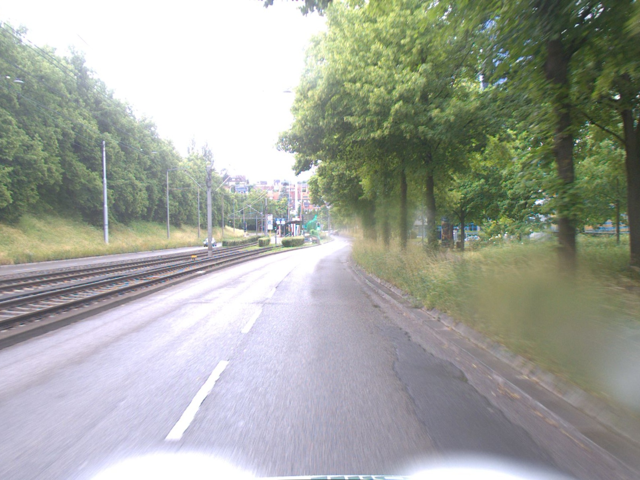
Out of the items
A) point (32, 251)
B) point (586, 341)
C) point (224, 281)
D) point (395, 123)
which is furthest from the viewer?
point (32, 251)

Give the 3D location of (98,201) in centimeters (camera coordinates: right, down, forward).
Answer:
(-2230, -375, 6529)

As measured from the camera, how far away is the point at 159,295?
1738 cm

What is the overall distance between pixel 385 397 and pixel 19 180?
158 feet

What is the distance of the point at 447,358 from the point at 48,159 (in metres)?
53.6

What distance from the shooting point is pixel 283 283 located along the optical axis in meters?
22.2

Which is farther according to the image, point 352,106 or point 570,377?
point 352,106

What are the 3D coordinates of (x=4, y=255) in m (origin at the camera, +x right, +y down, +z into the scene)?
(-20.19, 0.93, 41.65)

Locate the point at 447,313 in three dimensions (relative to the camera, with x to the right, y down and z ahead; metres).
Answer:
(2.33, 1.28, 11.76)

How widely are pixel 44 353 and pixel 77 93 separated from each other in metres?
66.9

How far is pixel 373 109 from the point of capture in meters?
16.6

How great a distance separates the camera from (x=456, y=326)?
10.6 m

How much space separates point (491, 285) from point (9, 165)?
4628 cm

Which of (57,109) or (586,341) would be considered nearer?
(586,341)

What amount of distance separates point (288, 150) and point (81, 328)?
9.54 metres

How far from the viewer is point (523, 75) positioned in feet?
32.1

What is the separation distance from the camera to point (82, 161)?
6811 cm

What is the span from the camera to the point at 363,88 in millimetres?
17262

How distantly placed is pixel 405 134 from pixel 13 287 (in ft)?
47.0

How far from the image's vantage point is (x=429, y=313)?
12982 mm

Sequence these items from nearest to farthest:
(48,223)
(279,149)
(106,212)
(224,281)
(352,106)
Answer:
(352,106) → (279,149) → (224,281) → (48,223) → (106,212)

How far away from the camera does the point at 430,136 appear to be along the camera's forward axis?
16.4 metres
